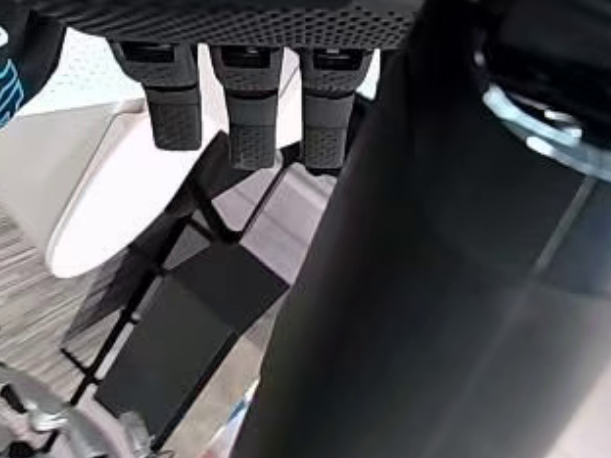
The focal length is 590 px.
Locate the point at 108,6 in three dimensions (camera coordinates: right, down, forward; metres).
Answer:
(-0.026, -0.029, 0.076)

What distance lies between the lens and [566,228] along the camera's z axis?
0.057m

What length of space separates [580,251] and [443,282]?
14 millimetres

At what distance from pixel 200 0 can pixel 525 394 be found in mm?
59

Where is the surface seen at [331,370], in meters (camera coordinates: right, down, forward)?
(0.003, 0.017, 0.077)

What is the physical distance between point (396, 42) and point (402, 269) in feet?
0.132

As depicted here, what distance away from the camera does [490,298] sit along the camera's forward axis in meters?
0.062

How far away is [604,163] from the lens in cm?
5.6

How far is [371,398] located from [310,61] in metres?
0.074

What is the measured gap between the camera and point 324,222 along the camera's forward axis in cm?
8.0

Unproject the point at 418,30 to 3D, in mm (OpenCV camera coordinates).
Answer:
(12, -22, 62)

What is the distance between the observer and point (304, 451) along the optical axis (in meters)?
0.083

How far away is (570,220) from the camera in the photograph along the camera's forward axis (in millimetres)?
57

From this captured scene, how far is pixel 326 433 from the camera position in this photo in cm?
8.0

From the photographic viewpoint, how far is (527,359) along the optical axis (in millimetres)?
64

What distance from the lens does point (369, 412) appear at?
7.5cm
